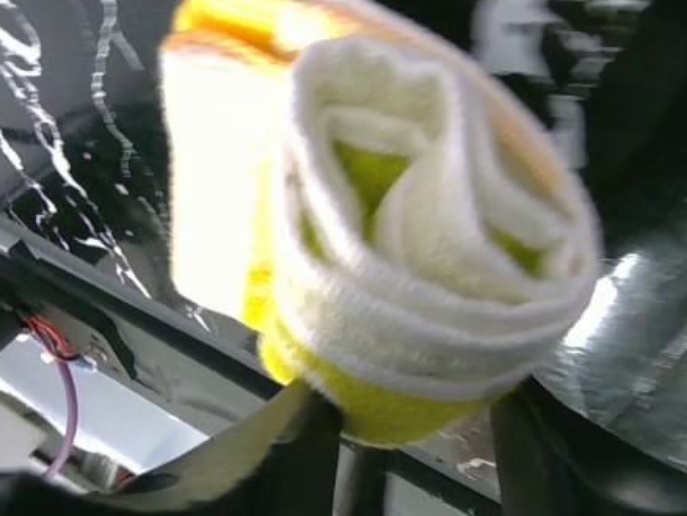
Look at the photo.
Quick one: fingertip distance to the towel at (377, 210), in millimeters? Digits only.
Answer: 59
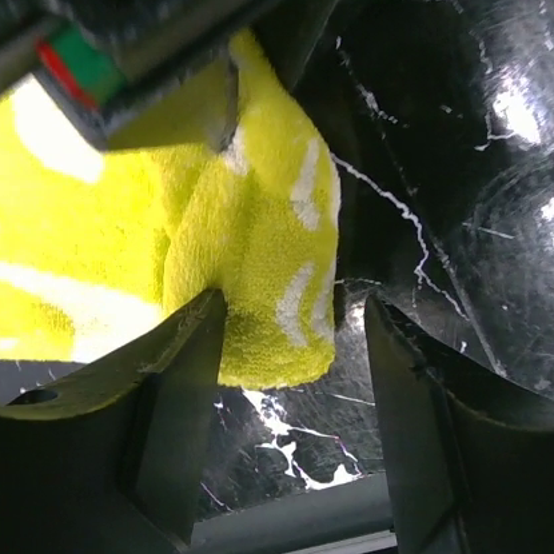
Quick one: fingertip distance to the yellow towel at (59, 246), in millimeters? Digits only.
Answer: 76
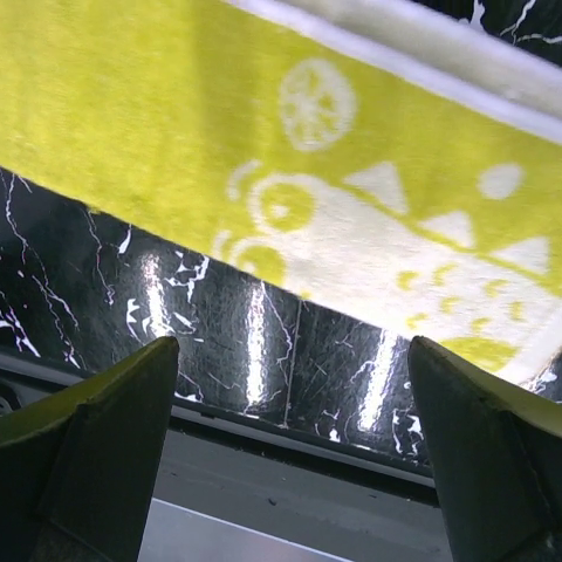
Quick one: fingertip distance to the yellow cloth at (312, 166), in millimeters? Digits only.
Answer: 77
